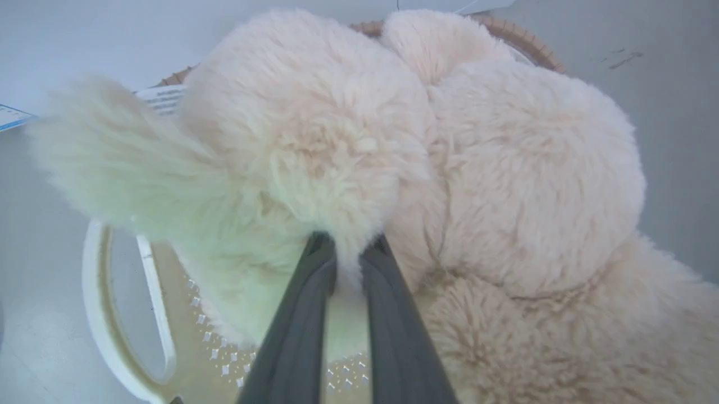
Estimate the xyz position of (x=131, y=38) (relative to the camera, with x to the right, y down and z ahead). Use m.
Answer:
(-0.168, -0.117, 0.197)

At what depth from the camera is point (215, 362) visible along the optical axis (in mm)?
183

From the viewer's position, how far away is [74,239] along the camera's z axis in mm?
286

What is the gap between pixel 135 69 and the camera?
0.735 ft

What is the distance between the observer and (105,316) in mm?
128

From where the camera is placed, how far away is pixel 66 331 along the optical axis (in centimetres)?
27.5

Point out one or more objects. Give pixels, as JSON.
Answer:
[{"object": "plush", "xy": [394, 157]}]

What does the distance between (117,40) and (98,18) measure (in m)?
0.019

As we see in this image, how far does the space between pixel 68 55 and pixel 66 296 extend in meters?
0.251

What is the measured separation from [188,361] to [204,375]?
0.55 inches

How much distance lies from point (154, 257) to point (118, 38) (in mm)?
165

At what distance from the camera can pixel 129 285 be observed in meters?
0.287

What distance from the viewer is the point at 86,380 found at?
272 mm

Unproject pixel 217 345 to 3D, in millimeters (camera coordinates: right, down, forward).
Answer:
(-98, 107, 192)

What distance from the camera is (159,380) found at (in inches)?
5.68
